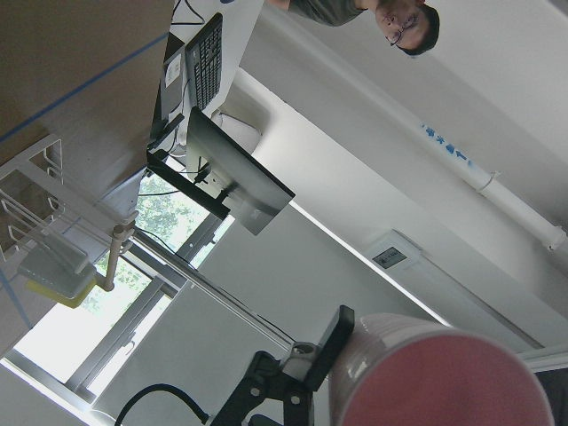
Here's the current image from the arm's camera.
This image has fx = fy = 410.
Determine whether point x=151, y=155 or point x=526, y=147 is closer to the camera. Point x=151, y=155 is nearer the lens.
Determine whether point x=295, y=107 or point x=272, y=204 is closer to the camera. Point x=272, y=204 is nearer the lens.
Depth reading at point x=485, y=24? 2.21 metres, roughly.
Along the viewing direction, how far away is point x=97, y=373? That's 2.32 metres.
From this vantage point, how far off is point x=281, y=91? Roughly 2.33 metres.
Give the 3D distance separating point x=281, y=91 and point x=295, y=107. About 0.12 metres apart.
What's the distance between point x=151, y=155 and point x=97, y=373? 1.70 metres or so.
